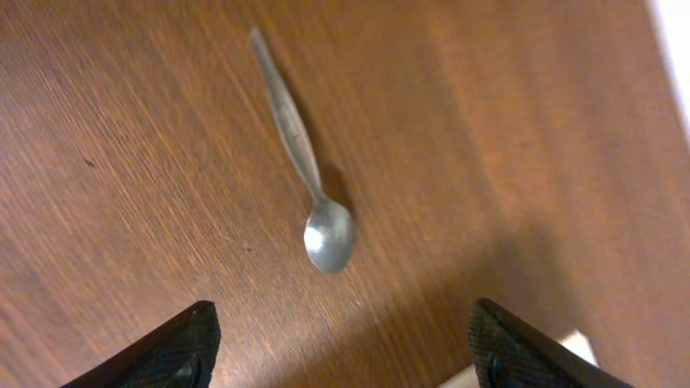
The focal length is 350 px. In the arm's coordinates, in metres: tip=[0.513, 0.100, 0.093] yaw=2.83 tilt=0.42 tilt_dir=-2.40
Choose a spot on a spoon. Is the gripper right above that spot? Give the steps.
Spoon: at (329, 232)
Going straight down, the gripper lands at: (306, 243)
Offset right in the picture ~ 0.012 m
Offset up in the picture ~ 0.005 m
Picture right, in the arm's axes = (cos(yaw), sin(yaw)) = (cos(2.83), sin(2.83)) = (-0.952, 0.307)
Picture up, in the arm's axes = (-sin(yaw), cos(yaw)) = (-0.307, -0.952)
Move = offset right * picture right + offset up * picture up = 0.012 * (-0.952, 0.307) + 0.005 * (-0.307, -0.952) = (-0.013, -0.001) m
Target = tip + move = (0.513, 0.100) + (-0.013, -0.001) = (0.500, 0.099) m
Distance to move = sqrt((-0.013)**2 + (-0.001)**2) = 0.013 m
Lined up (within 0.02 m)? 0.013 < 0.02, so yes
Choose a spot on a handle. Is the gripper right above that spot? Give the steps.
Handle: at (286, 114)
Going straight down, the gripper lands at: (306, 243)
Offset right in the picture ~ -0.010 m
Offset up in the picture ~ 0.066 m
Picture right, in the arm's axes = (cos(yaw), sin(yaw)) = (cos(2.83), sin(2.83)) = (-0.952, 0.307)
Picture up, in the arm's axes = (-sin(yaw), cos(yaw)) = (-0.307, -0.952)
Move = offset right * picture right + offset up * picture up = -0.010 * (-0.952, 0.307) + 0.066 * (-0.307, -0.952) = (-0.011, -0.066) m
Target = tip + move = (0.513, 0.100) + (-0.011, -0.066) = (0.502, 0.034) m
Distance to move = sqrt((-0.011)**2 + (-0.066)**2) = 0.067 m
Lined up (within 0.02 m)? 0.067 >= 0.02, so no
